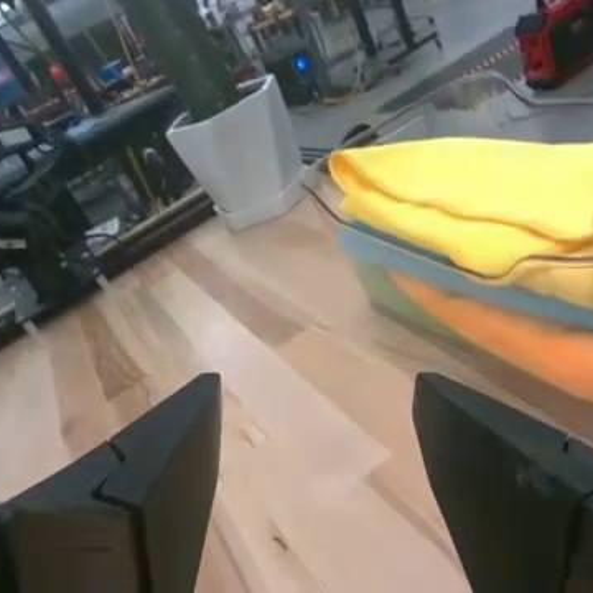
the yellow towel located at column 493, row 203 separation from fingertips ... 0.197 meters
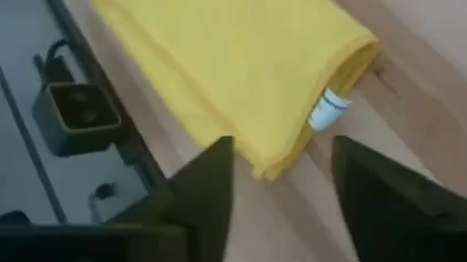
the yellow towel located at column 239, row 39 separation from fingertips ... 0.108 meters
